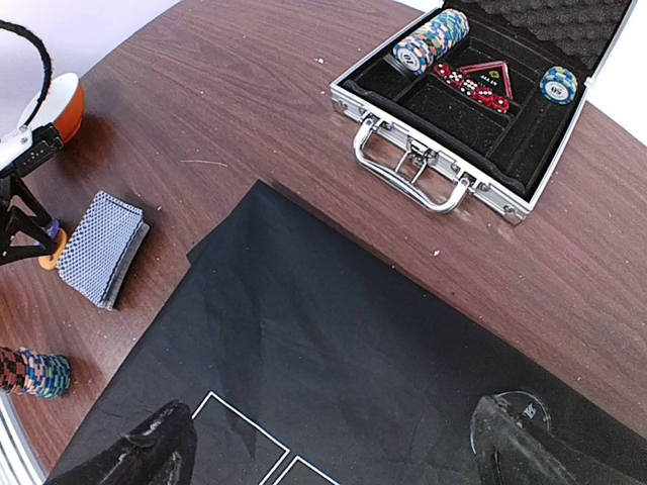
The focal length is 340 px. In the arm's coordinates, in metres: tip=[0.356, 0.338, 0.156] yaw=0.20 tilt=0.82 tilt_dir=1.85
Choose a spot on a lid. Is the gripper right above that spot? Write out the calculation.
Lid: at (557, 20)
Going straight down, the gripper lands at: (351, 399)
Offset right in the picture ~ 0.238 m
Offset up in the picture ~ 0.318 m
Picture right, in the arm's axes = (cos(yaw), sin(yaw)) = (cos(0.20), sin(0.20)) = (0.980, 0.199)
Picture up, in the arm's axes = (-sin(yaw), cos(yaw)) = (-0.199, 0.980)
Move = offset right * picture right + offset up * picture up = 0.238 * (0.980, 0.199) + 0.318 * (-0.199, 0.980) = (0.170, 0.359) m
Goal = tip + move = (0.356, 0.338) + (0.170, 0.359) = (0.526, 0.697) m
Length of the move = sqrt(0.170**2 + 0.359**2) = 0.397 m
Lined up (within 0.02 m)? 0.397 >= 0.02, so no
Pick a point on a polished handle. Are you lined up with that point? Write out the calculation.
Polished handle: at (398, 184)
Going straight down, the gripper lands at: (351, 399)
Offset right in the picture ~ 0.045 m
Offset up in the picture ~ 0.163 m
Picture right, in the arm's axes = (cos(yaw), sin(yaw)) = (cos(0.20), sin(0.20)) = (0.980, 0.199)
Picture up, in the arm's axes = (-sin(yaw), cos(yaw)) = (-0.199, 0.980)
Move = offset right * picture right + offset up * picture up = 0.045 * (0.980, 0.199) + 0.163 * (-0.199, 0.980) = (0.012, 0.169) m
Goal = tip + move = (0.356, 0.338) + (0.012, 0.169) = (0.368, 0.507) m
Length of the move = sqrt(0.012**2 + 0.169**2) = 0.169 m
Lined up (within 0.02 m)? 0.169 >= 0.02, so no
